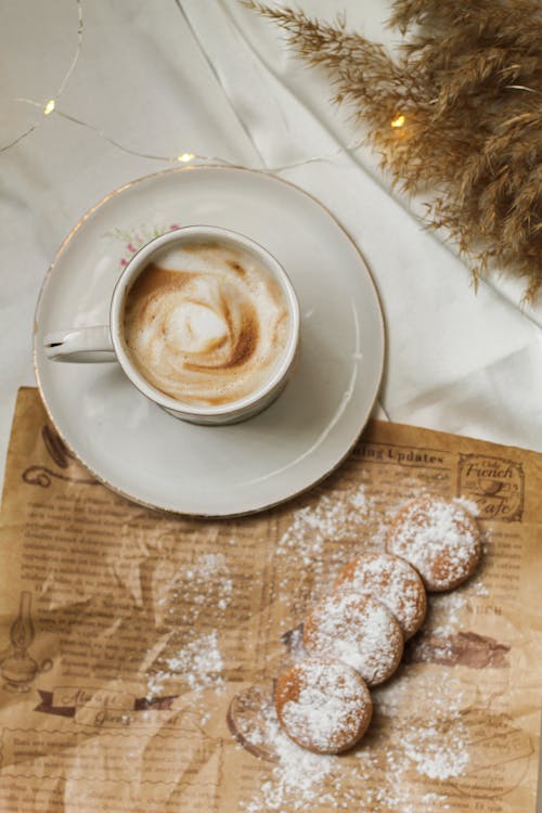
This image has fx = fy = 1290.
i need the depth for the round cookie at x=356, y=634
61.8 centimeters
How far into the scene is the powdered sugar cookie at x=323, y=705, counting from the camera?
61.2 centimeters
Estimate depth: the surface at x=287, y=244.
60.8 centimeters
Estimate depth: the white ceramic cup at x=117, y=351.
55.2 centimeters
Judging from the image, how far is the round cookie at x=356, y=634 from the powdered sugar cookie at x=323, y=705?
3.6 centimeters
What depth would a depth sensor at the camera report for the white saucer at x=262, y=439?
60.5 centimeters
